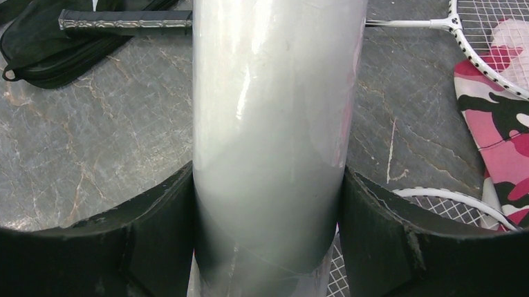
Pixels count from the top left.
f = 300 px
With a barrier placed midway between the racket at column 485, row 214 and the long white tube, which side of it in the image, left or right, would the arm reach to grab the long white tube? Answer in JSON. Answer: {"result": "left"}
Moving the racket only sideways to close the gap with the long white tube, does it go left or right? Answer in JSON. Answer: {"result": "left"}
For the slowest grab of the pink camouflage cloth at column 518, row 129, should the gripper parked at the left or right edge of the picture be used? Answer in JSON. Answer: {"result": "left"}
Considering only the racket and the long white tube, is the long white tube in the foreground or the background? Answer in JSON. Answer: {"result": "the foreground"}
